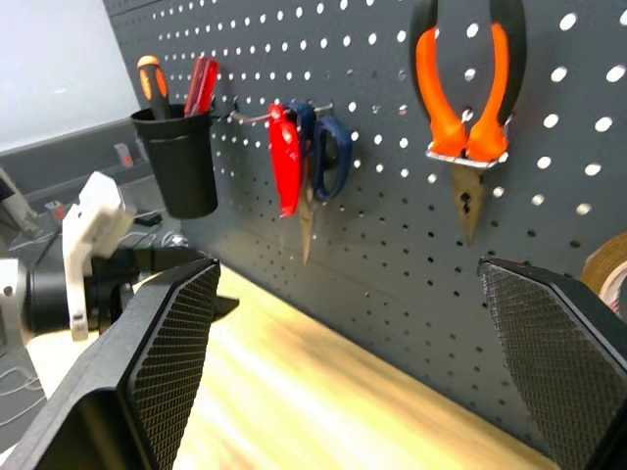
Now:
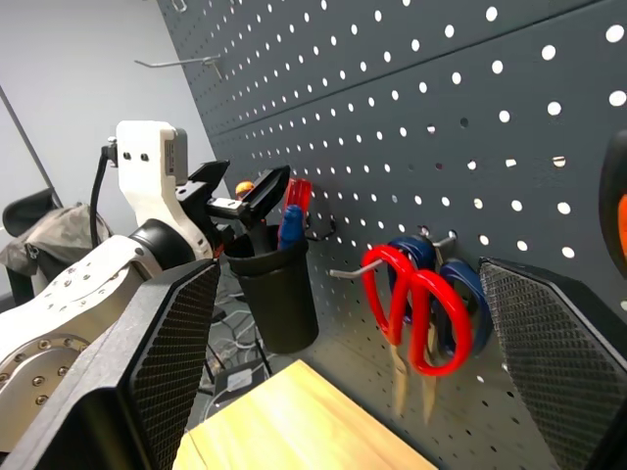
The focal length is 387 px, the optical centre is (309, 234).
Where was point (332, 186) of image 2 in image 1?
[237, 67]
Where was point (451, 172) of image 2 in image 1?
[332, 48]
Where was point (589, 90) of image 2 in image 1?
out of view
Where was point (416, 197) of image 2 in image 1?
[306, 73]
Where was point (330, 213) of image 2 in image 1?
[234, 95]
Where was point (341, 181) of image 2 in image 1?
[245, 61]
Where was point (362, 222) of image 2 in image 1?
[262, 101]
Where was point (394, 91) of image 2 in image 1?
out of view
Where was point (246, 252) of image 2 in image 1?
[153, 123]
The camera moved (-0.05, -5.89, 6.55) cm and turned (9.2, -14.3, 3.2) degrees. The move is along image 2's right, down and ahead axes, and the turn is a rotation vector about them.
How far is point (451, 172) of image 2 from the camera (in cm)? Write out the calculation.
Same point in image 1: (332, 48)
Lens distortion: small
Without the rotation = (332, 48) rotated by (-9.2, 14.3, -3.2) degrees = (419, 110)
Disparity in y = 110 - 172 = -62 px
Pixels from centre = 110 - 234 = -124 px
Depth = (focal length · move down - pixels from centre · move ahead) / disparity = (387 · (-5.89) - (-124) · 6.55) / (-62) = (-2279.43 - (-812.2)) / (-62) = -1467.23 / (-62) = 23.7 cm
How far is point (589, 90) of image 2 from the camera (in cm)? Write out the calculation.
Same point in image 1: out of view, so can't triangulate
Estimated depth ≈ 15.4 cm
